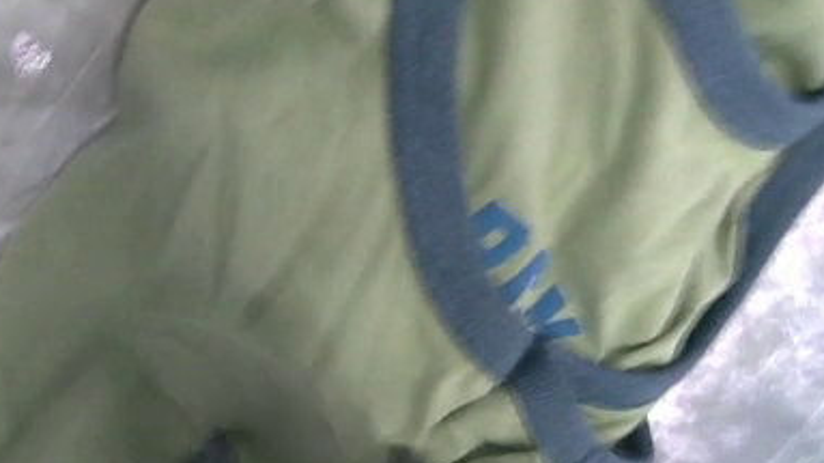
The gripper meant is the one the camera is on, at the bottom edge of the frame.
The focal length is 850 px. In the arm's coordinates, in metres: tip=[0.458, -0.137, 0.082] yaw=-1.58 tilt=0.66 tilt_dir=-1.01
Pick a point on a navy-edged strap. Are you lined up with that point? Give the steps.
Navy-edged strap: at (764, 115)
Where the gripper would land if lowered straight down: (194, 339)
Offset right in the picture: about 0.170 m
Offset up in the picture: about 0.030 m
Picture right, in the arm's axes = (cos(yaw), sin(yaw)) = (cos(-1.58), sin(-1.58)) = (-0.009, -1.000)
Picture up, in the arm's axes = (-sin(yaw), cos(yaw)) = (1.000, -0.009)
Move = offset right * picture right + offset up * picture up = 0.170 * (-0.009, -1.000) + 0.030 * (1.000, -0.009) = (0.028, -0.170) m
New position = tip + move = (0.458, -0.137) + (0.028, -0.170) = (0.486, -0.307) m
Length of the move = sqrt(0.028^2 + (-0.170)^2) = 0.172 m
Lined up (within 0.02 m)? 0.172 >= 0.02, so no
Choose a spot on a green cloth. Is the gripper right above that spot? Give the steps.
Green cloth: at (209, 278)
Where the gripper would land if lowered straight down: (194, 339)
Offset right in the picture: about 0.006 m
Offset up in the picture: about 0.012 m
Picture right, in the arm's axes = (cos(yaw), sin(yaw)) = (cos(-1.58), sin(-1.58)) = (-0.009, -1.000)
Picture up, in the arm's axes = (-sin(yaw), cos(yaw)) = (1.000, -0.009)
Move = offset right * picture right + offset up * picture up = 0.006 * (-0.009, -1.000) + 0.012 * (1.000, -0.009) = (0.012, -0.006) m
New position = tip + move = (0.458, -0.137) + (0.012, -0.006) = (0.470, -0.143) m
Length of the move = sqrt(0.012^2 + (-0.006)^2) = 0.013 m
Lined up (within 0.02 m)? 0.013 < 0.02, so yes
